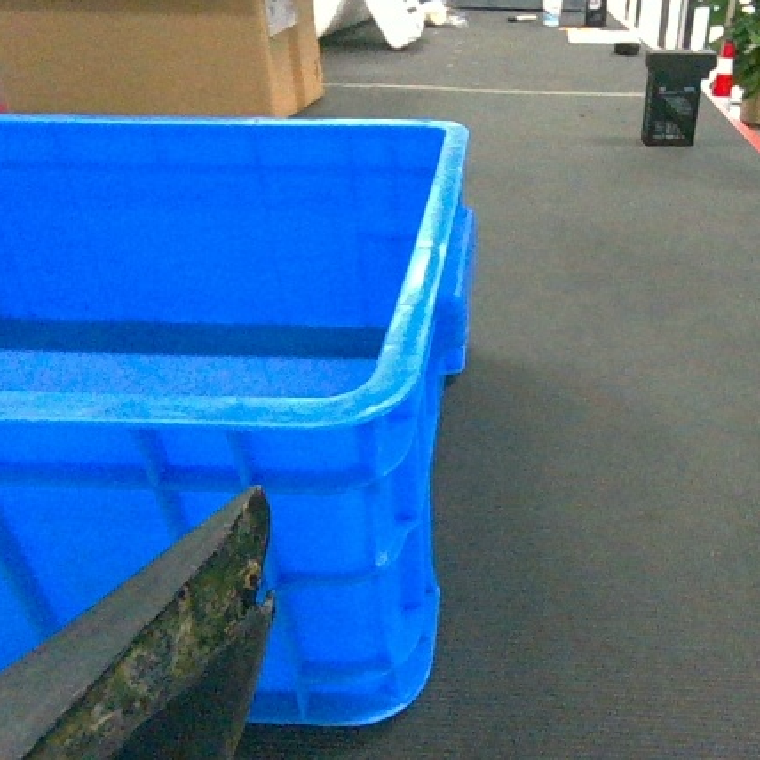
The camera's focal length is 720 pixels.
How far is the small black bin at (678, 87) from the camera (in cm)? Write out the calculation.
True size ≈ 13.3 cm
Edge pixels: (675, 146), (680, 52)
Size in the image = √((680 - 675)² + (146 - 52)²) = 94 px
Distance from the camera = focal length × true size / size in the image = 720 × 13.3 / 94 = 101.9 cm
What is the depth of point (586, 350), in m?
0.565
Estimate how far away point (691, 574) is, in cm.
36.9
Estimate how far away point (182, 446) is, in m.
0.215
